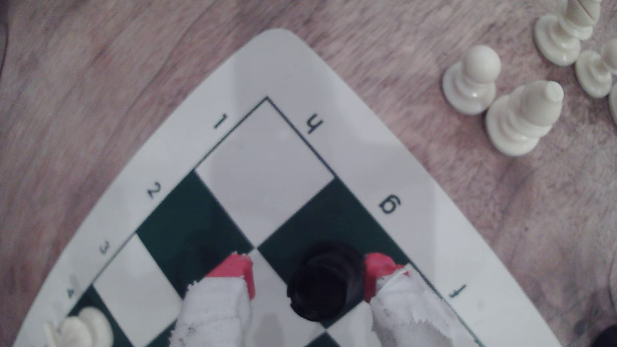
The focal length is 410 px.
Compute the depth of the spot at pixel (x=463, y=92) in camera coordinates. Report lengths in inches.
4.9 in

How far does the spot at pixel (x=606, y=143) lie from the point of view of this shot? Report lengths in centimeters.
11.8 cm

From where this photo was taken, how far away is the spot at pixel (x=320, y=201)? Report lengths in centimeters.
13.9 cm

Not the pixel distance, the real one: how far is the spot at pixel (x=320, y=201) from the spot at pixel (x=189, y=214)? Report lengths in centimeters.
5.0 cm

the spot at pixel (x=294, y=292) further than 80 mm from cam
Yes

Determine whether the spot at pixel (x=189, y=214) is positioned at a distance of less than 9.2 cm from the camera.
No

